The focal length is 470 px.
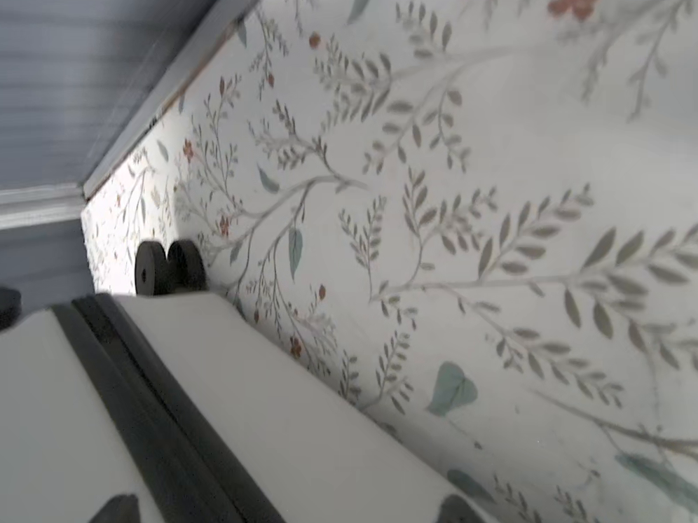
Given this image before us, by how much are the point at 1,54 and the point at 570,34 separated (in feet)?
1.268

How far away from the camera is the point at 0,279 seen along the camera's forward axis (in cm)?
70.9

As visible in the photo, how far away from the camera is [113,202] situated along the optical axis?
1.886 ft

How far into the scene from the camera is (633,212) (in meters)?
0.148

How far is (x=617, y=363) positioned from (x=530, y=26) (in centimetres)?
10.3

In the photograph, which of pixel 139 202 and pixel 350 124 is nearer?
pixel 350 124

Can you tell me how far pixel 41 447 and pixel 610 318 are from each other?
21.1 cm

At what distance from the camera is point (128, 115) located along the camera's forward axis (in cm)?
51.9

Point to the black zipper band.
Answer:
(162, 426)

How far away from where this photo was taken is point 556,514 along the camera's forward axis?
18.5 centimetres

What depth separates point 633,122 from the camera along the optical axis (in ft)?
0.471

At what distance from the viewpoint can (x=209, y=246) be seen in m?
0.373

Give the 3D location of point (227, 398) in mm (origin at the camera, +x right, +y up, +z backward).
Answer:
(-60, -61, -221)

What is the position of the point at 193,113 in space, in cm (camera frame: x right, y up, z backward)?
(-12.2, 10.8, -35.2)

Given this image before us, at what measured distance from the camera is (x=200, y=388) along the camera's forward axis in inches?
8.77

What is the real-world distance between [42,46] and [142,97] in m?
0.150

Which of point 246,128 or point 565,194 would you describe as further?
point 246,128

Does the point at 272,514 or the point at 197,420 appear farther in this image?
the point at 197,420
